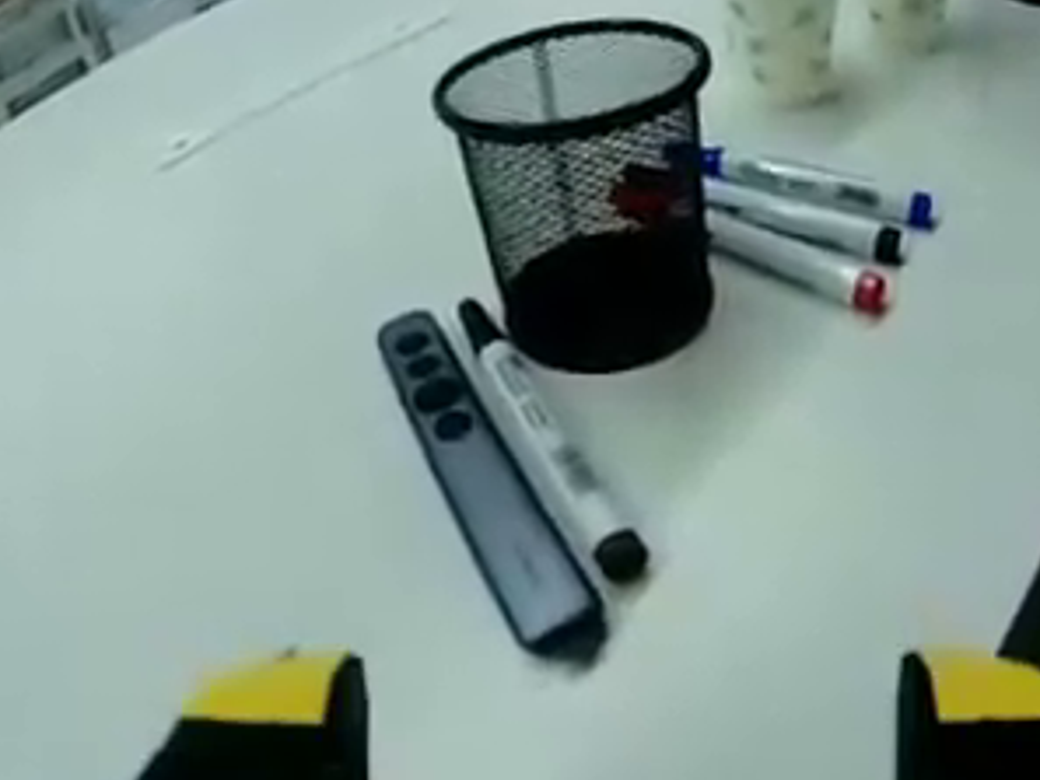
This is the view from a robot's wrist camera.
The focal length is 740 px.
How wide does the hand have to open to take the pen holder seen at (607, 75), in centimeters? The width across the pen holder seen at (607, 75) works out to 7.2 centimeters.
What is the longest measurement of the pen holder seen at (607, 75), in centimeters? The object referred to as the pen holder seen at (607, 75) is roughly 12.6 centimeters long.
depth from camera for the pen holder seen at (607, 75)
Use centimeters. The pen holder seen at (607, 75) lies at roughly 26.4 centimeters from the camera.
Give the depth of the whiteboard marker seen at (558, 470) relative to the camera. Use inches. The whiteboard marker seen at (558, 470) has a depth from the camera of 8.3 inches.
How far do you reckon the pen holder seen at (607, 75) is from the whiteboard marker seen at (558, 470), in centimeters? The estimated distance from the whiteboard marker seen at (558, 470) to the pen holder seen at (607, 75) is 14.4 centimeters.
